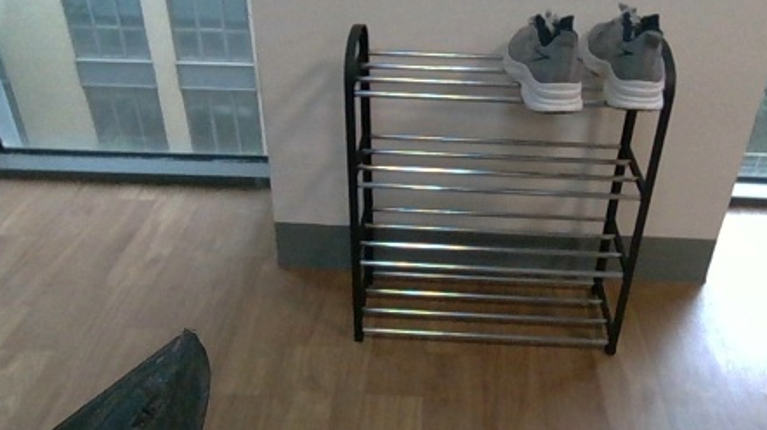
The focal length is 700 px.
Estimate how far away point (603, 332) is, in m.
1.213
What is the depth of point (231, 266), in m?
1.392
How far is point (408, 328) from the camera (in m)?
1.224
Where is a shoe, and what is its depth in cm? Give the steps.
Pixel: (538, 58)
Opposite edges: (539, 15), (544, 112)
Size in pixels = sqrt((544 - 539)^2 + (112 - 15)^2) = 97 px
Actual size ≈ 14.1 cm
Distance from the camera = focal length * actual size / size in pixels = 700 * 14.1 / 97 = 101.8 cm
